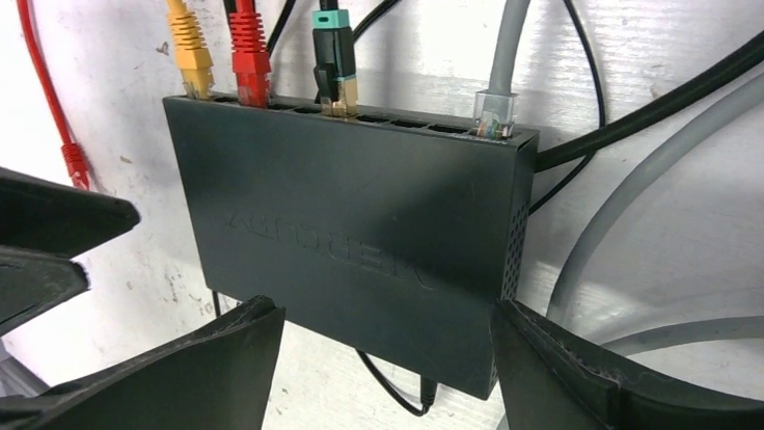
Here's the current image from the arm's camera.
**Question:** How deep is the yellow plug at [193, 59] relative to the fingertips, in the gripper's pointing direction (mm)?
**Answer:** About 98 mm.

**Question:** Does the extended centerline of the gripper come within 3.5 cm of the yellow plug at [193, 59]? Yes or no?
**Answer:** No.

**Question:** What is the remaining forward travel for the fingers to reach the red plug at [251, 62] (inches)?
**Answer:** 3.3 in along the approach axis.

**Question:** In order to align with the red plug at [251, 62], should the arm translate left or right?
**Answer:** Left!

